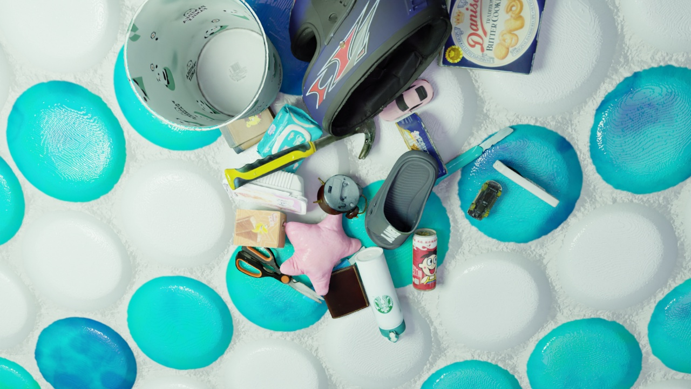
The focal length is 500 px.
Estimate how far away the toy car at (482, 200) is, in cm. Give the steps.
Edge pixels: (496, 181), (474, 218)
Physical span ≈ 9.2 cm
Apparent span = √((496 - 474)² + (218 - 181)²) = 43 px
Depth = focal length · physical span / apparent span = 500 · 9.2 / 43 = 107.0 cm
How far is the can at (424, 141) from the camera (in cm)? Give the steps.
Edge pixels: (407, 115), (439, 177)
Physical span ≈ 14.4 cm
Apparent span = √((439 - 407)² + (177 - 115)²) = 70 px
Depth = focal length · physical span / apparent span = 500 · 14.4 / 70 = 102.9 cm
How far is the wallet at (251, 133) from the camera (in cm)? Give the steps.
Edge pixels: (224, 138), (275, 114)
Physical span ≈ 11.8 cm
Apparent span = √((275 - 224)² + (138 - 114)²) = 56 px
Depth = focal length · physical span / apparent span = 500 · 11.8 / 56 = 105.4 cm
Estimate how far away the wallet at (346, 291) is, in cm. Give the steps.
Edge pixels: (335, 270), (351, 313)
Physical span ≈ 10.6 cm
Apparent span = √((351 - 335)² + (313 - 270)²) = 46 px
Depth = focal length · physical span / apparent span = 500 · 10.6 / 46 = 115.2 cm
